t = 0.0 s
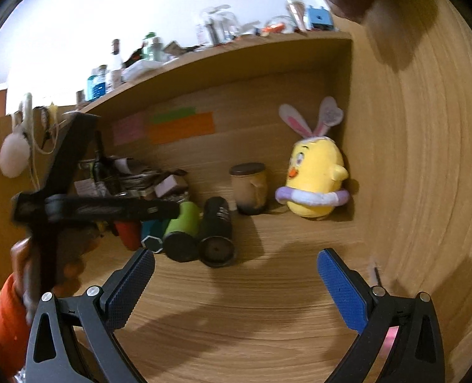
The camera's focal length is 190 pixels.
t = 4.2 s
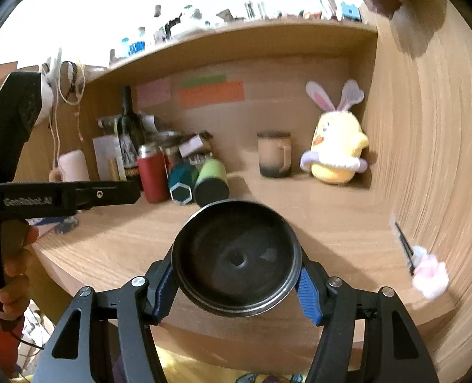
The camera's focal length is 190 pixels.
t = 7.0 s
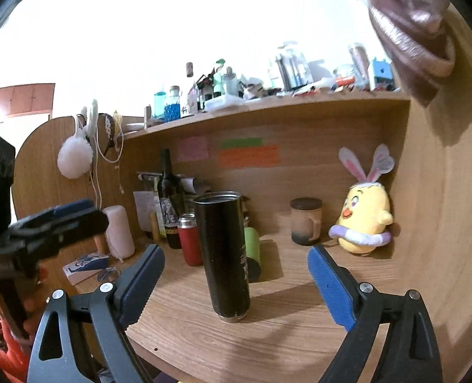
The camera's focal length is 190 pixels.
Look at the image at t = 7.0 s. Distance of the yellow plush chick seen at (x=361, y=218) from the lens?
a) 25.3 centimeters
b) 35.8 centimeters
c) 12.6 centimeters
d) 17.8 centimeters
b
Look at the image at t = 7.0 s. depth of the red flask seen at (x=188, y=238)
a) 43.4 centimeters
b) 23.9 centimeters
a
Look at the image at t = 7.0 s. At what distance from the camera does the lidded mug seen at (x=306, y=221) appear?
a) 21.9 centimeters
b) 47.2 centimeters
b
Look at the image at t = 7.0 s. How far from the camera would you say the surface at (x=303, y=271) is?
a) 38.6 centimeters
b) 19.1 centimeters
a
